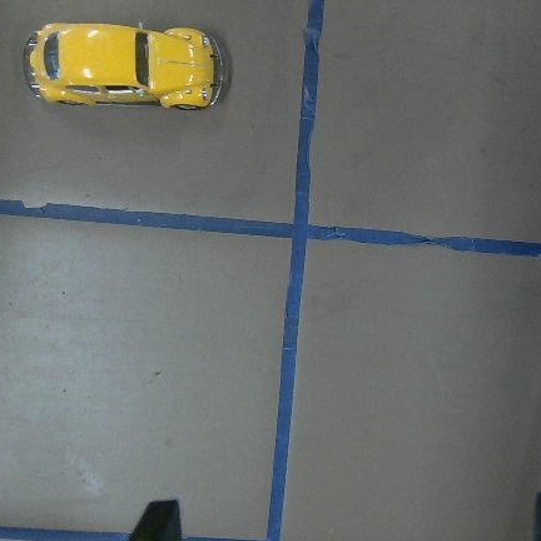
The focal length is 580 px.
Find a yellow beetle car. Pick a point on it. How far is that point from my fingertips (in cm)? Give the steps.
Where the fingertips would meet: pixel (353, 510), depth ≈ 16.0 cm
Yellow beetle car: pixel (78, 63), depth ≈ 35.7 cm
Forward = object depth - fingertip depth = 35.7 - 16.0 = 19.7 cm
Right of the fingertips ≈ -15.5 cm
Down from the fingertips ≈ -20.4 cm
Straight-line distance = √(forward² + right² + down²) = √(19.7² + (-15.5)² + (-20.4)²) = 32.3 cm
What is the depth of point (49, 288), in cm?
40.8
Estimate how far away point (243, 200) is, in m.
0.406
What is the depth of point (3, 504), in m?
0.430
